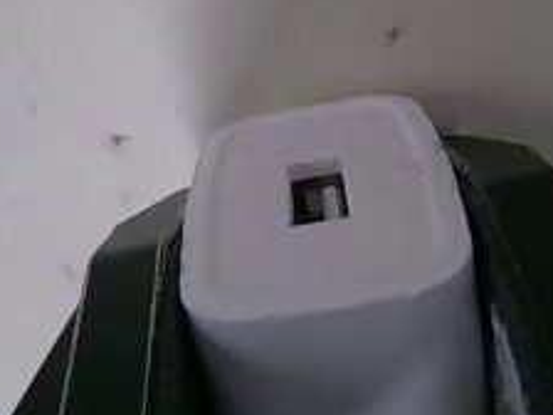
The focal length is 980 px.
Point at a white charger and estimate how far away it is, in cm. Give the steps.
Pixel: (324, 258)
Edges: (218, 403), (482, 367)
Apparent size = sqrt((482 - 218)^2 + (403 - 367)^2) = 266 px
Real size: about 2.1 cm
Depth = focal length * real size / apparent size = 980 * 2.1 / 266 = 7.7 cm
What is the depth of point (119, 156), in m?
0.106
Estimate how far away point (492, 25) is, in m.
0.089
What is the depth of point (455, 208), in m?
0.078
